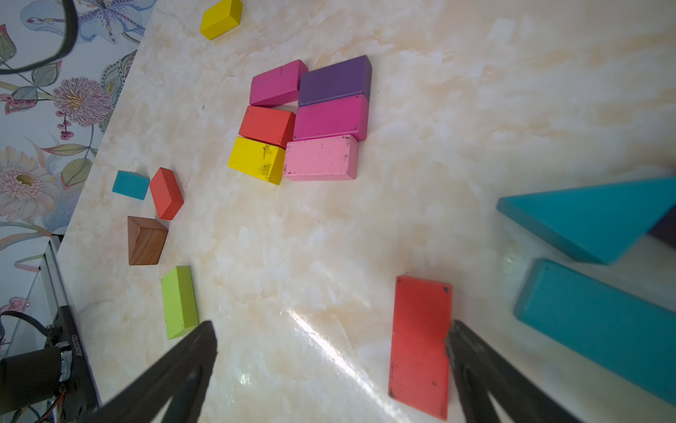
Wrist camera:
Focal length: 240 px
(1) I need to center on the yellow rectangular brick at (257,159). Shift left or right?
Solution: Left
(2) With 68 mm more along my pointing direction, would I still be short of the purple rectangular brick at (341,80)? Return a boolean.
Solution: True
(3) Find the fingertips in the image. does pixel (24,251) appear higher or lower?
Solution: Higher
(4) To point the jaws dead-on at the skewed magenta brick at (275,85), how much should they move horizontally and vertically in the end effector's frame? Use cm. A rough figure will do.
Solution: Left: 5 cm, then up: 8 cm
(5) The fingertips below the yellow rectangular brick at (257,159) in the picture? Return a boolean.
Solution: True
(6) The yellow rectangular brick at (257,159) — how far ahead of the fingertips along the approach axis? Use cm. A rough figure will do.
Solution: 15 cm
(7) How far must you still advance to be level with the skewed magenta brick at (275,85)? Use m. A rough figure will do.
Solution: 0.18 m
